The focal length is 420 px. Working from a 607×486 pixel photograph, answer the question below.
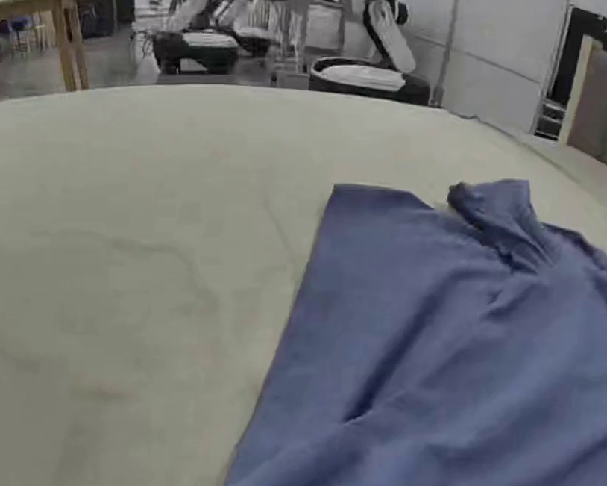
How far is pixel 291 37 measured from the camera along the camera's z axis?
4.073 meters

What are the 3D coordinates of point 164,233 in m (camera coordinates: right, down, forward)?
(-0.117, -0.011, 0.353)

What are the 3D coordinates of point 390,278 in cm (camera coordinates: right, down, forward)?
(6.7, 2.5, 32.9)

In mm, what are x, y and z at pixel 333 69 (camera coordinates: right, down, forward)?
(219, -1057, 2511)

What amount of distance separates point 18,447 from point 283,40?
180.55 inches

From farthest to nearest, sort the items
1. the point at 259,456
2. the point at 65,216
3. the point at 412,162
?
the point at 412,162, the point at 65,216, the point at 259,456

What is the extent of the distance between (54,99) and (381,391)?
0.906 m

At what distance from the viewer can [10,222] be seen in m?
0.349

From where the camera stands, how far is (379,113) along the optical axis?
0.915m

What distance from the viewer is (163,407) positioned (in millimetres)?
199

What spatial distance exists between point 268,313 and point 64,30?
1691mm

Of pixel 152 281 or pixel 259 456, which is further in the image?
pixel 152 281

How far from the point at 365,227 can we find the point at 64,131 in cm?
50.1

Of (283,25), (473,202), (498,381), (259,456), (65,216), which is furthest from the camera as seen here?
(283,25)

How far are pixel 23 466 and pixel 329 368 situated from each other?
0.578 ft

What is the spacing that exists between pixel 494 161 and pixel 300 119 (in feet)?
1.190

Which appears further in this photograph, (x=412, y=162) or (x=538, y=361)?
(x=412, y=162)

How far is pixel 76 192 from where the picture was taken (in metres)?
0.411

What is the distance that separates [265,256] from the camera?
0.342 meters

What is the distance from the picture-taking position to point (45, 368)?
0.678 feet

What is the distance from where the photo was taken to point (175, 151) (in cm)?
53.6

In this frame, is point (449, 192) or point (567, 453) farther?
point (449, 192)

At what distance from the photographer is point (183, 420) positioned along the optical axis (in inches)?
7.68
